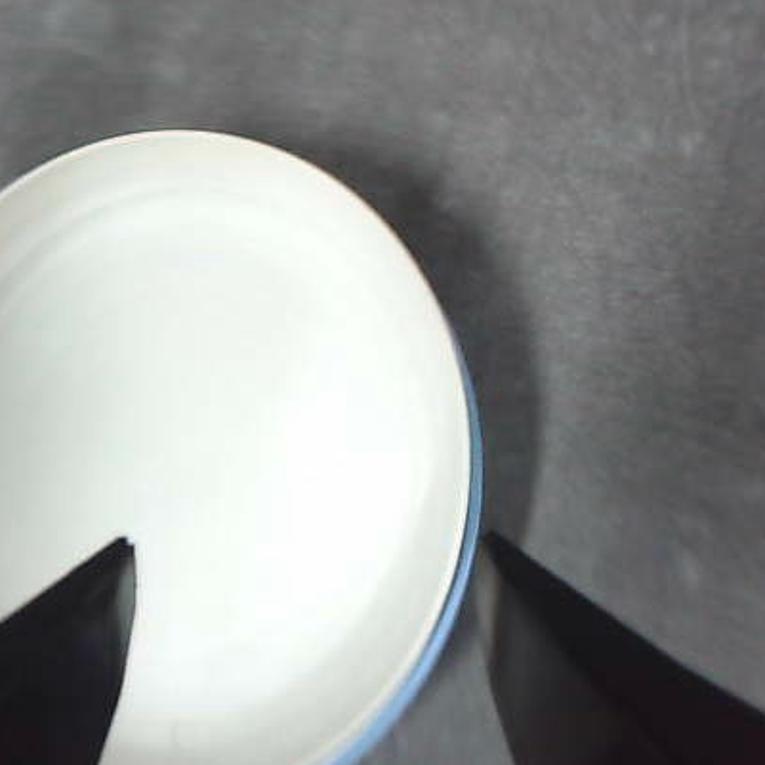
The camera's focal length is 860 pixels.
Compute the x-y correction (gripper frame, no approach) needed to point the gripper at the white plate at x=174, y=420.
42 millimetres to the left, 48 millimetres down
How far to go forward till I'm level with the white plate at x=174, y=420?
149 millimetres
